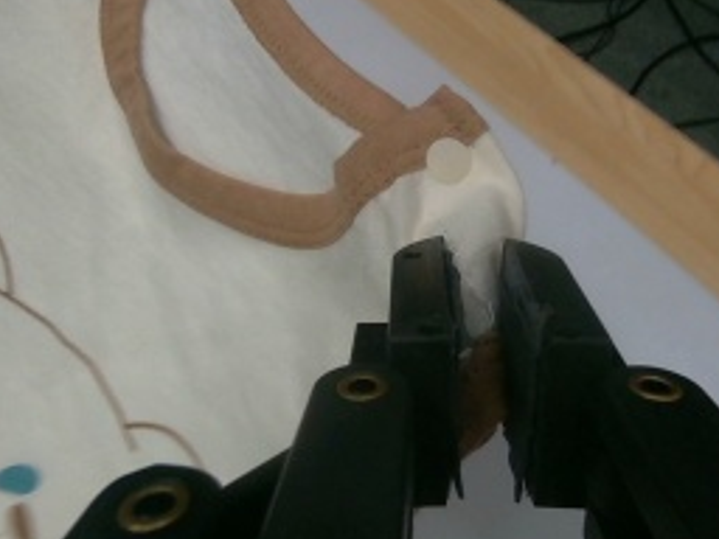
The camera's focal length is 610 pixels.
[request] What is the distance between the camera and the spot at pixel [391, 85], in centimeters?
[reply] Roughly 33.8 cm.
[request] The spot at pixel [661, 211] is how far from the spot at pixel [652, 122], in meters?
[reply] Roughly 0.071 m.
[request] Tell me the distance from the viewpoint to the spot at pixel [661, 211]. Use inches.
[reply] Roughly 12.6 in.
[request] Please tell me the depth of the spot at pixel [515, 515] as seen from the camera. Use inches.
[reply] Roughly 8.4 in.
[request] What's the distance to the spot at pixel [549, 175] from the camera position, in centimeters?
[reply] Roughly 30.2 cm.
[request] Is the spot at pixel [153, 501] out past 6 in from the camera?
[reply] No.
